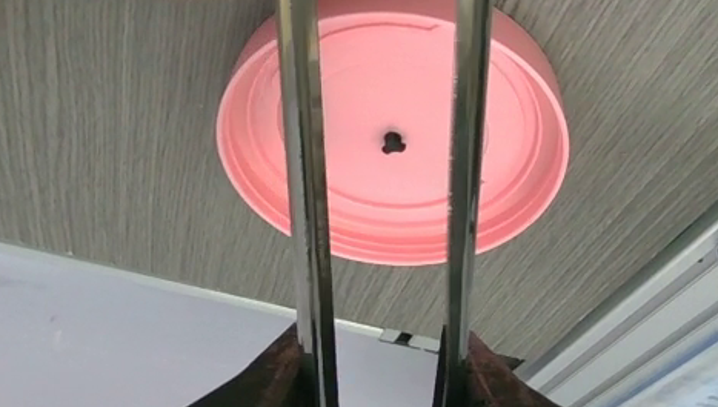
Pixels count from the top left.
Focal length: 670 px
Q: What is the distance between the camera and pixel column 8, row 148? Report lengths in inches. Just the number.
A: 11.2
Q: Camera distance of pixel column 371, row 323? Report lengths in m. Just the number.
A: 0.362
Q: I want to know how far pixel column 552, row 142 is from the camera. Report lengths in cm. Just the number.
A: 23.2
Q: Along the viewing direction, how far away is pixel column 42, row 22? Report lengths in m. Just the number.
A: 0.233
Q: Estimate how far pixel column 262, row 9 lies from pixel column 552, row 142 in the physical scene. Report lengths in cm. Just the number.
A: 10.7
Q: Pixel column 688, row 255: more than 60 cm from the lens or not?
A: No.
